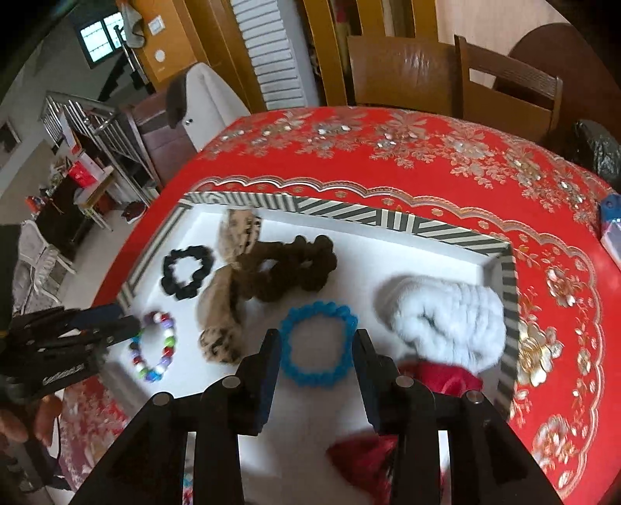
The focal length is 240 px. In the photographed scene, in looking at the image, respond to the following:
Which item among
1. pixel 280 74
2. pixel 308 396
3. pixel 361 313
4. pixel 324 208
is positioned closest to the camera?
pixel 308 396

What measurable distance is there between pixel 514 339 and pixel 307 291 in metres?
0.156

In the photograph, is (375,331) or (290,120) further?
(290,120)

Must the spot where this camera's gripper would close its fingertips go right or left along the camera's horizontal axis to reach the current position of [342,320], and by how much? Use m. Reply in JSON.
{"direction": "right", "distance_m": 0.020}

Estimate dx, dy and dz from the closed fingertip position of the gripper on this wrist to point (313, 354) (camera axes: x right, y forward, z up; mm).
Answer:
(-1, 33, -19)

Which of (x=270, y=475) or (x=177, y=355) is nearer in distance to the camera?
(x=270, y=475)

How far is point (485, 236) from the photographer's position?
14.2 centimetres

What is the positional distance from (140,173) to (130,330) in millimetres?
2224

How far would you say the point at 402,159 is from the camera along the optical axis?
258 millimetres

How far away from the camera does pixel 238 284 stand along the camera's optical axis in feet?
0.567

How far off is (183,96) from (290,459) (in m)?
0.900

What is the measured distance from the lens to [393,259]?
0.187m

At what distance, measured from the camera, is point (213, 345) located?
162 mm

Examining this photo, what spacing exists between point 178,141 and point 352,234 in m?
0.824

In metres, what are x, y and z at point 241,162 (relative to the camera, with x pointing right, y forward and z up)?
(-0.107, 0.320, 0.169)

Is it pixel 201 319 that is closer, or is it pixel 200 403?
pixel 200 403

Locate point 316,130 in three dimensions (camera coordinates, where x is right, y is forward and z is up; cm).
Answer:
(0.5, 33.1, 23.0)

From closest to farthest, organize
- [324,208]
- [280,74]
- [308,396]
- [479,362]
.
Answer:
[479,362], [308,396], [324,208], [280,74]

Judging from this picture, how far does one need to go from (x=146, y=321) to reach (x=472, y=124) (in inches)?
22.31

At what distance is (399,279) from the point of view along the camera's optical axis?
0.178m

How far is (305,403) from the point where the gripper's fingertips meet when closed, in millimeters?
53

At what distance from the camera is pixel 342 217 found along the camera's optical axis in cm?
19.3

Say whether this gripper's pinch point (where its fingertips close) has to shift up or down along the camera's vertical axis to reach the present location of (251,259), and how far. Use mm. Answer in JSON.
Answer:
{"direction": "up", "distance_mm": 49}

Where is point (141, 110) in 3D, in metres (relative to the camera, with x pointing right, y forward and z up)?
(-0.640, 0.552, 0.616)

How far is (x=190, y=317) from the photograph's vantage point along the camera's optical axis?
0.647 ft

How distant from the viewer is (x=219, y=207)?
0.246 meters

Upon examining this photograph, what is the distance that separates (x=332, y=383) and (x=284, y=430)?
47mm
